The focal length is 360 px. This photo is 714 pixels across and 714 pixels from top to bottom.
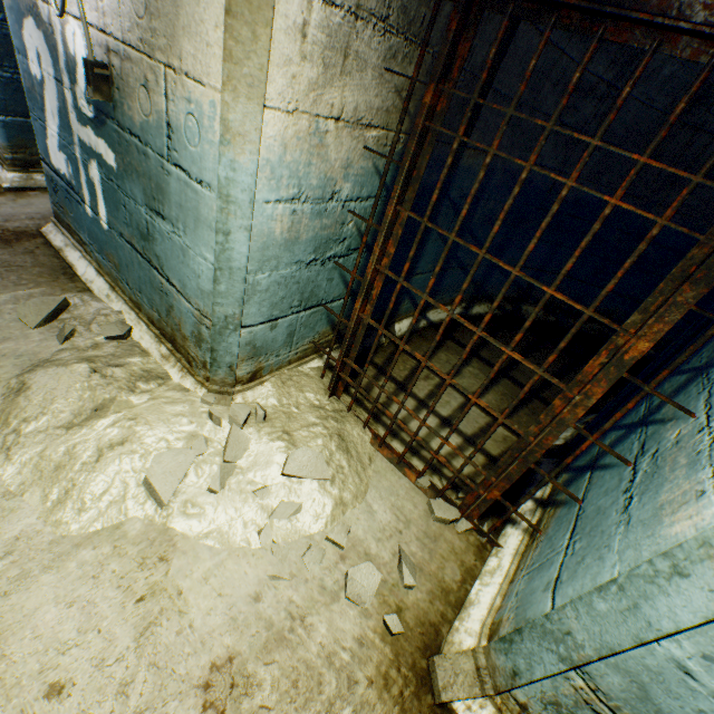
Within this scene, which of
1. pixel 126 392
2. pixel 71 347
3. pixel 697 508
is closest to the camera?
pixel 697 508

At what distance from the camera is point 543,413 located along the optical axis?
156 centimetres

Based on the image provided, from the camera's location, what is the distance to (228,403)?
81.5 inches

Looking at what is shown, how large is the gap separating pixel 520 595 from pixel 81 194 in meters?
3.35

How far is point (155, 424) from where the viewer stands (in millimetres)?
1765

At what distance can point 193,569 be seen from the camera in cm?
152

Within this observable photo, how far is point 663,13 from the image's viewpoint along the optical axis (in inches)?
38.1

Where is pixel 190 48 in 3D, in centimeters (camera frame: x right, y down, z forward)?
(-58, -107, 124)

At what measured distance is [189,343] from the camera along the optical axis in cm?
205

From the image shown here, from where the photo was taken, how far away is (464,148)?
2.37m

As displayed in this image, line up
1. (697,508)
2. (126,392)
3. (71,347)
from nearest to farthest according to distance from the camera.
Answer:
1. (697,508)
2. (126,392)
3. (71,347)

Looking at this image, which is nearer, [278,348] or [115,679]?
[115,679]

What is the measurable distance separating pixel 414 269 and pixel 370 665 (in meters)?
2.48

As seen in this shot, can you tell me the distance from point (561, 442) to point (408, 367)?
50.7 inches

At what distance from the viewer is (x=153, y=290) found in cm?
213

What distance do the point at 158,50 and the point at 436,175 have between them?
162 cm

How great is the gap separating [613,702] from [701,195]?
4.73 m

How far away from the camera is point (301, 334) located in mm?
2281

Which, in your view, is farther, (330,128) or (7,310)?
(7,310)

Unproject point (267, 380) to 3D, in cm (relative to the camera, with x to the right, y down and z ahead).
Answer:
(-57, 15, 227)

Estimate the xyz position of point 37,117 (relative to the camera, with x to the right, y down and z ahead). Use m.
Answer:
(-2.17, -1.62, 2.42)

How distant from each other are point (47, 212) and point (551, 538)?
4619 mm

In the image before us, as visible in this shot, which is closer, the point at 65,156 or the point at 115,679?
the point at 115,679
